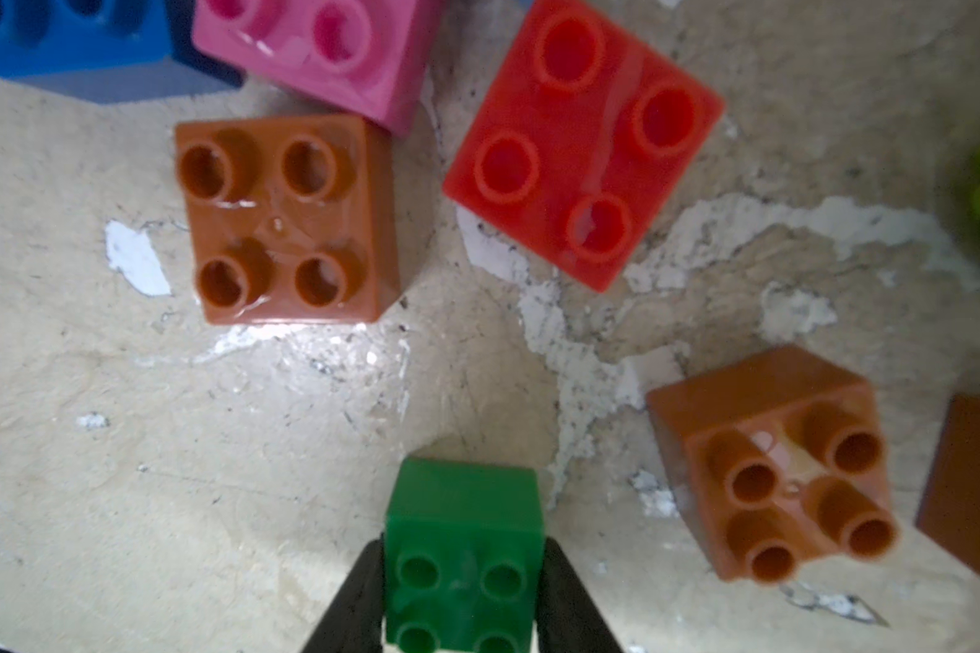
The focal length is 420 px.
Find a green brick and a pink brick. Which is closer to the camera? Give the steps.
Green brick: pixel (466, 537), depth ≈ 8.2 cm
Pink brick: pixel (330, 24), depth ≈ 6.0 cm
Compare the depths: 6.0 < 8.2
Answer: pink brick
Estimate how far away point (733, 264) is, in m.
0.09
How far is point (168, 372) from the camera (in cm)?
10.0
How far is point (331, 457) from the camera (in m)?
0.10
